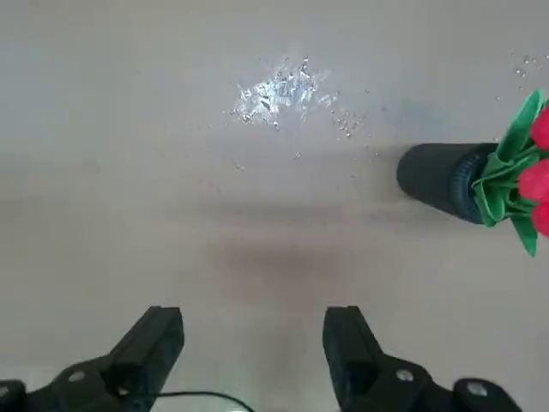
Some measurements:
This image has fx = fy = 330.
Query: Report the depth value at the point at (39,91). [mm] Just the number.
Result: 549
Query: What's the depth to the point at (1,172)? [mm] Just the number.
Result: 576
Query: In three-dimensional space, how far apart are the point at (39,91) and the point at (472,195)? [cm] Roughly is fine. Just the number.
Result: 67
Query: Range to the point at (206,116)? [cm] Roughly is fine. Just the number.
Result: 55
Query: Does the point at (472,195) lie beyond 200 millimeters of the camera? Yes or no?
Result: Yes
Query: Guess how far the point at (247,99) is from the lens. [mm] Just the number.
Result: 547
